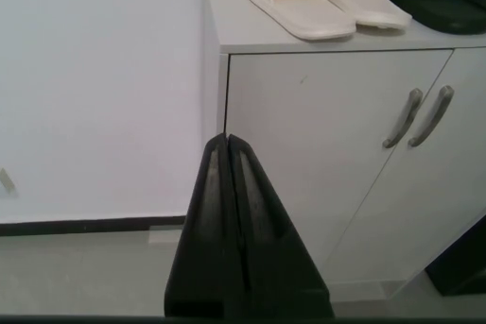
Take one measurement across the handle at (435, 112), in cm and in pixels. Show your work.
Real size: about 6.3 cm
Edges: (414, 146), (451, 87)
Size in the image = sqrt((451 - 414)^2 + (146 - 87)^2) = 70 px
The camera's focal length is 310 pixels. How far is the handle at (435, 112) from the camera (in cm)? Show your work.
Depth = focal length * real size / size in the image = 310 * 6.3 / 70 = 27.9 cm
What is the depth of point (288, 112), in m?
0.265
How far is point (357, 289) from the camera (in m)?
0.639
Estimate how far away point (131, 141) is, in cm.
53.2
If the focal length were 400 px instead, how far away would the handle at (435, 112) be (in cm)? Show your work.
Depth = focal length * real size / size in the image = 400 * 6.3 / 70 = 36.0 cm
